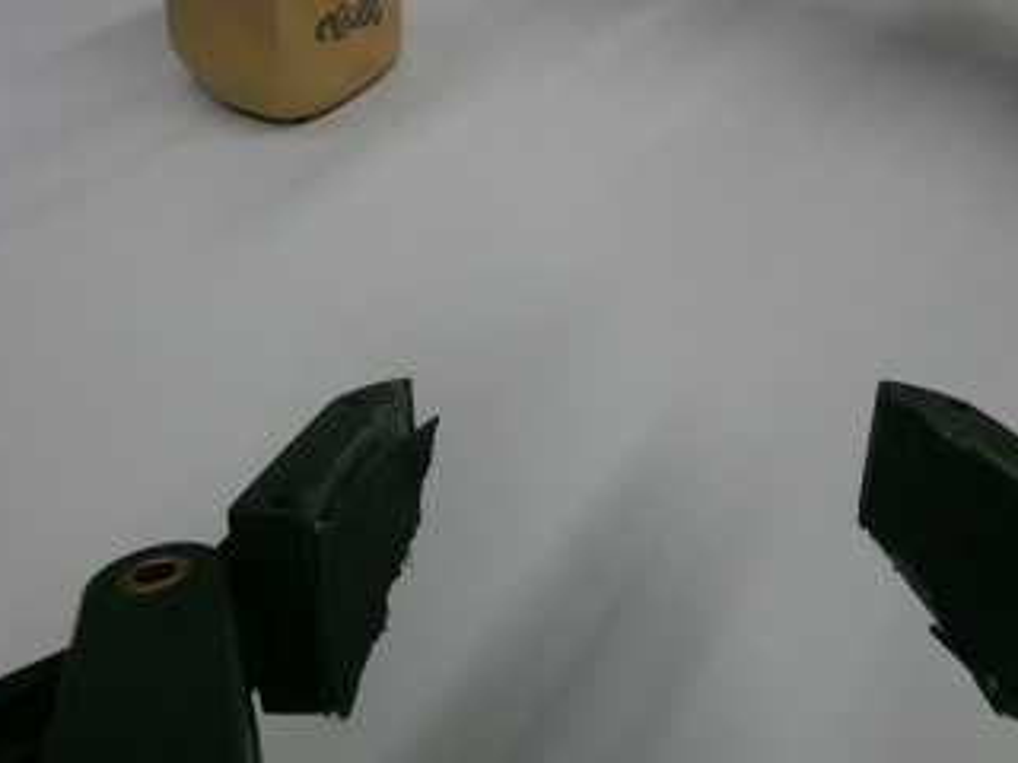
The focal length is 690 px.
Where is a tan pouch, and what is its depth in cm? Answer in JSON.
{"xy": [284, 55], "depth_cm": 23.3}
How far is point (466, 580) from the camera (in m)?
0.175
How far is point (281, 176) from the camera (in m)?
0.243
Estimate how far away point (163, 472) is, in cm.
18.1
